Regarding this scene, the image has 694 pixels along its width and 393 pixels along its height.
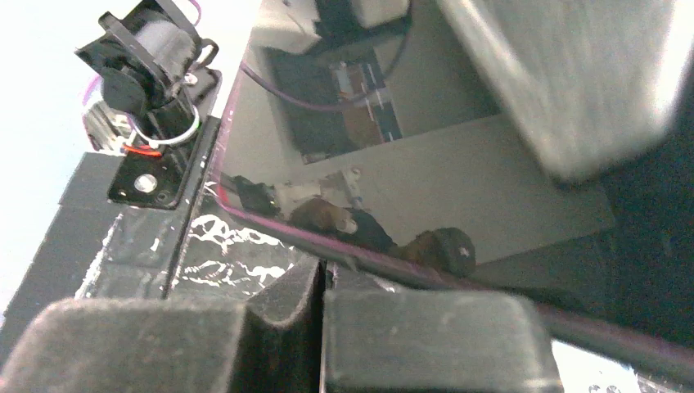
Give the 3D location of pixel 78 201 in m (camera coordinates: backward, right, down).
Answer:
(-0.349, -0.267, 0.001)

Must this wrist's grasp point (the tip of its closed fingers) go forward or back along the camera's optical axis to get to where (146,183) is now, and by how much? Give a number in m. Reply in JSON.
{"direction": "forward", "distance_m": 0.213}

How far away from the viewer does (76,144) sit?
38.1 cm

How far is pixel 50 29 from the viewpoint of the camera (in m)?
0.46

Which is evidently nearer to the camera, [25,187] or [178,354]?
[178,354]

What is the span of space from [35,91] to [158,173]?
19.8 centimetres

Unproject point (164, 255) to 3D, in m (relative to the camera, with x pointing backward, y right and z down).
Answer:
(-0.333, -0.173, 0.052)

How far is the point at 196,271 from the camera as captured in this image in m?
0.33

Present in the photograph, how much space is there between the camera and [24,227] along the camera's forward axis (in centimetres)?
33.3

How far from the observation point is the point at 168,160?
0.38m

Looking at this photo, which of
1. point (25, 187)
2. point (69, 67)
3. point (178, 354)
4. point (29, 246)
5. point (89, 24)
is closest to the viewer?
point (178, 354)

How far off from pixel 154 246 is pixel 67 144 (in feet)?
0.54

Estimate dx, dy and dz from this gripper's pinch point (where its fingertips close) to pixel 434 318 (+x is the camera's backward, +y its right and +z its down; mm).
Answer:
(117, 16, -7)

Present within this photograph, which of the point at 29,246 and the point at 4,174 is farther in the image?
the point at 4,174

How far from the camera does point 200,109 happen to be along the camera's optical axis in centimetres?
42.1

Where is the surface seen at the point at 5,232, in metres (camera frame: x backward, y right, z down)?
(-0.329, -0.320, 0.030)

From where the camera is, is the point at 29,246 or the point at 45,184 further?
the point at 45,184

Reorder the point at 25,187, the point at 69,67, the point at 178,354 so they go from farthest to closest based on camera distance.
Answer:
the point at 69,67, the point at 25,187, the point at 178,354

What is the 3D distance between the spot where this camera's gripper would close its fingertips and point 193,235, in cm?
24.3

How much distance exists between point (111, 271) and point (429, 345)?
36.9 centimetres

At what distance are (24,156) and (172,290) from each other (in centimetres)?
22.6

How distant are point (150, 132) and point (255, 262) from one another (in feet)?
0.57

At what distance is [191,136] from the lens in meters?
0.39

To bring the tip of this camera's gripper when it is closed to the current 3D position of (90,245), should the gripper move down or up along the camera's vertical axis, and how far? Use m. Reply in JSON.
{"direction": "down", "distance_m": 0.025}

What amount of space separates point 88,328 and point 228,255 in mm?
323

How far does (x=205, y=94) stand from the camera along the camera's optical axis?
1.417 ft

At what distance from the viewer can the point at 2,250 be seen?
0.32 m
